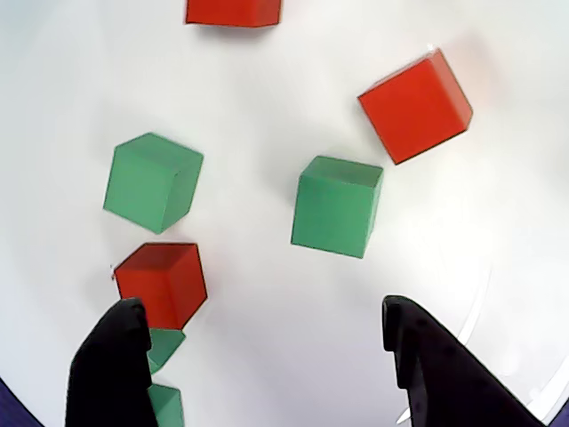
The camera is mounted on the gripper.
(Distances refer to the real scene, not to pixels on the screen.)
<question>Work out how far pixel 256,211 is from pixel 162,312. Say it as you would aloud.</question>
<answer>five centimetres</answer>
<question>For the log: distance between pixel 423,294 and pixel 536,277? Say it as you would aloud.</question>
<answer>four centimetres</answer>
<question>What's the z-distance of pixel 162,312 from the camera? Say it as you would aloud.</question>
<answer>fifteen centimetres</answer>
